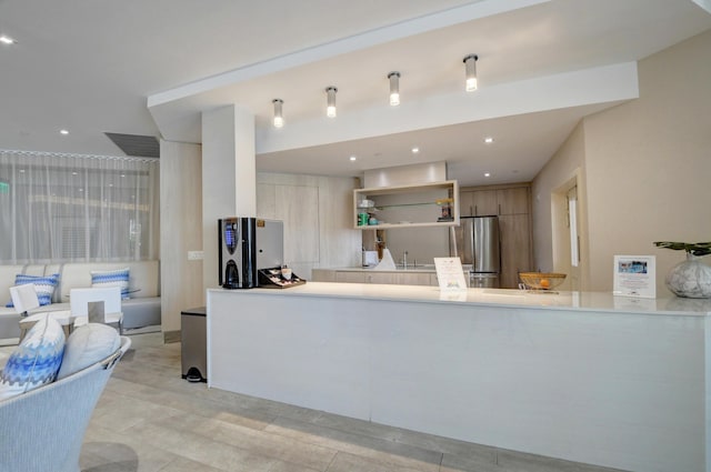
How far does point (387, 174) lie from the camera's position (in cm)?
483

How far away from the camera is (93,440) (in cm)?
206

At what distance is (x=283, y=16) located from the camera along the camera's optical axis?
2.07m

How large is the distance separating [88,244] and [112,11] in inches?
166

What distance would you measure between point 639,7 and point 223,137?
3.19 meters

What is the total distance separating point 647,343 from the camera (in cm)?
167

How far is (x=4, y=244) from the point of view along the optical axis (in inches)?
185

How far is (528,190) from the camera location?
6.20m

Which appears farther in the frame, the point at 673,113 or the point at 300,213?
the point at 300,213

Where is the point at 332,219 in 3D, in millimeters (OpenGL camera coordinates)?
(-377, 276, -5434)

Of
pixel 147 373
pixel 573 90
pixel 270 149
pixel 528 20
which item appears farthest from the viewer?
pixel 270 149

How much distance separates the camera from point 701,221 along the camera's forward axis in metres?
2.19

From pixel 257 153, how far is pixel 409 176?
208 cm

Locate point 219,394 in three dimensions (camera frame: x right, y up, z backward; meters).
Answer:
(-1.10, -1.29, -2.66)

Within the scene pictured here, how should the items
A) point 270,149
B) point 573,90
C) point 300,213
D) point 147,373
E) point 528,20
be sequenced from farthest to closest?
point 300,213 > point 270,149 > point 147,373 > point 573,90 > point 528,20

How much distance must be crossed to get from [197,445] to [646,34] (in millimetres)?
3862

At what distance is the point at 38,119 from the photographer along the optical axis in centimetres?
364

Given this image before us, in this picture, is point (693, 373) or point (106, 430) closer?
point (693, 373)

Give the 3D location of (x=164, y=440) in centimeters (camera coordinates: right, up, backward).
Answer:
(-119, -128, -205)

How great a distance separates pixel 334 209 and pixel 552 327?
4020 millimetres

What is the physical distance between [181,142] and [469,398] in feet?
14.2

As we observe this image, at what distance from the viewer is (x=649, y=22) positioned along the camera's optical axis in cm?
202
